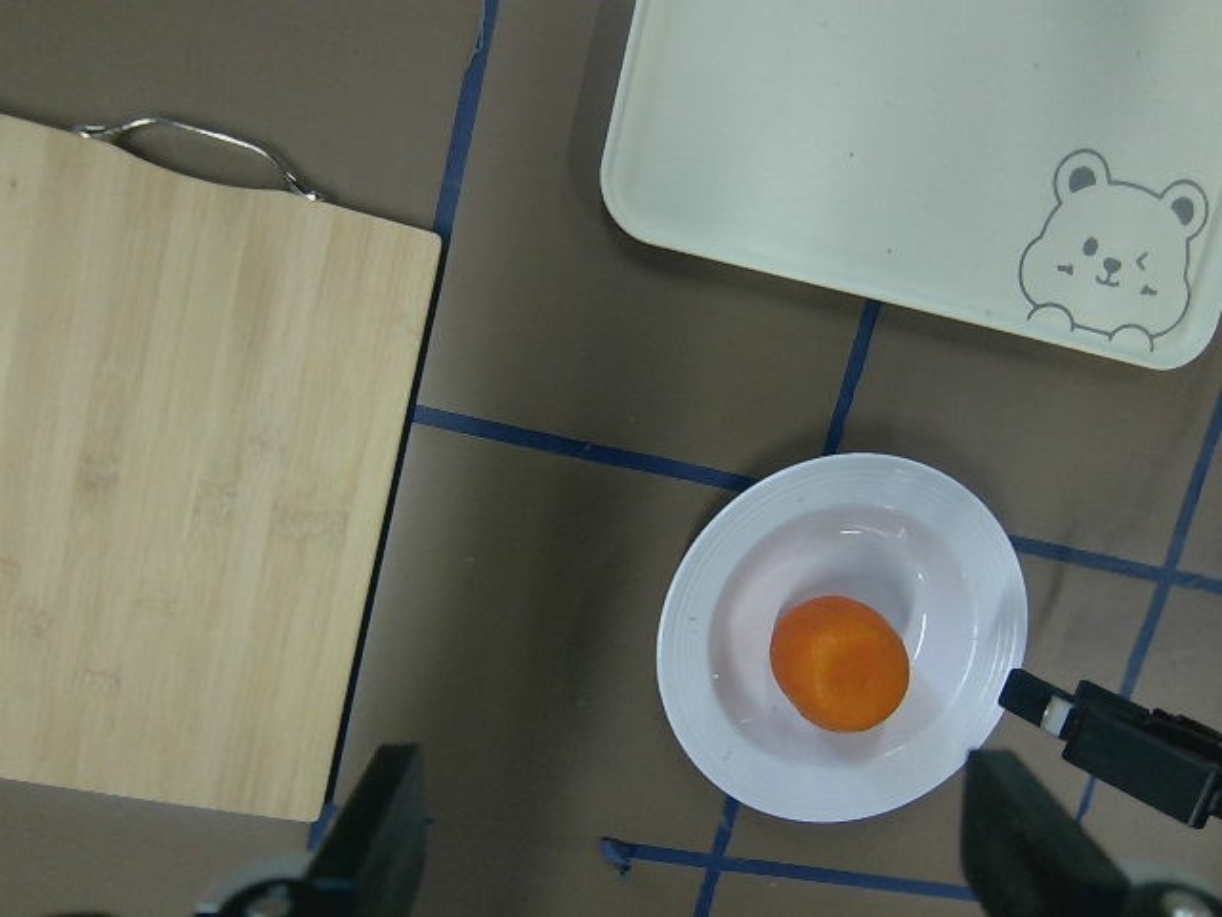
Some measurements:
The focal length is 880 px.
From this vantage point, how far off is the orange? A rough figure will do. Reply in plain English. Answer: 19 inches, roughly.
Report the depth value at the round white plate. A rough figure will do. Reply in plain English. Answer: 20 inches.
Before I do anything, I need to know how wide the orange is. A rough figure will do. Reply in plain English. Answer: 3 inches wide.
Judging by the image, how wide do you think the round white plate is? A rough figure will do. Reply in plain English. Answer: Somewhere near 9 inches.
